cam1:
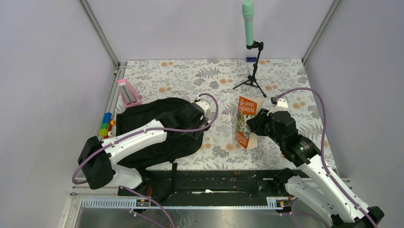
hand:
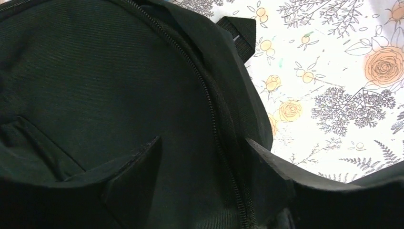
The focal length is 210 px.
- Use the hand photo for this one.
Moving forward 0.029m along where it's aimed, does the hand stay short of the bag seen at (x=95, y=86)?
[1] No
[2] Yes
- [2]
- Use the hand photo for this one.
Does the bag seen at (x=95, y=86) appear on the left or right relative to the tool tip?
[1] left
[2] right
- [1]
